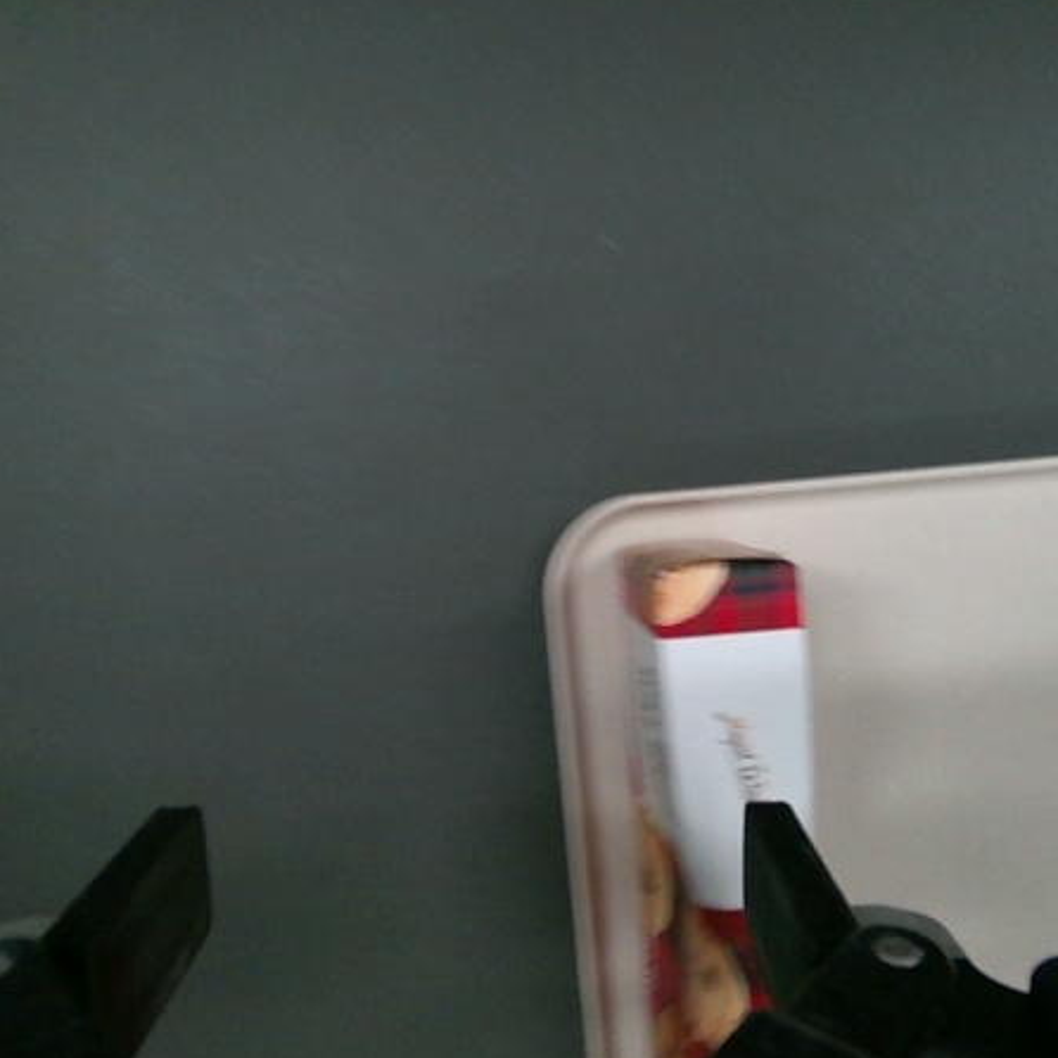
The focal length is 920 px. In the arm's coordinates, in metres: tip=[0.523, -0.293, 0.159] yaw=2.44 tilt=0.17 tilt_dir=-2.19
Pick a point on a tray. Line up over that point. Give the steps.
Tray: pixel (1052, 644)
Spot straight below the gripper: (509, 652)
Offset right in the image ≈ 0.207 m
Offset up in the image ≈ 0.001 m
Image right, in the arm's axes = (cos(yaw), sin(yaw)) = (cos(2.44), sin(2.44)) = (-0.764, 0.645)
Image up, in the arm's axes = (-sin(yaw), cos(yaw)) = (-0.645, -0.764)
Move = offset right × image right + offset up × image up = 0.207 × (-0.764, 0.645) + 0.001 × (-0.645, -0.764) = (-0.159, 0.133) m
New position = tip + move = (0.523, -0.293) + (-0.159, 0.133) = (0.364, -0.160) m
Length of the move = √((-0.159)² + 0.133²) = 0.207 m
Lined up before the move (within 0.02 m)? 0.207 ≥ 0.02, so no
